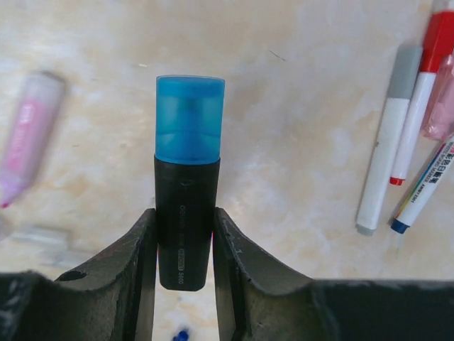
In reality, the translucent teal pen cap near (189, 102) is 1 inch wide.
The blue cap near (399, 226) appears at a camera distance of 8 inches.
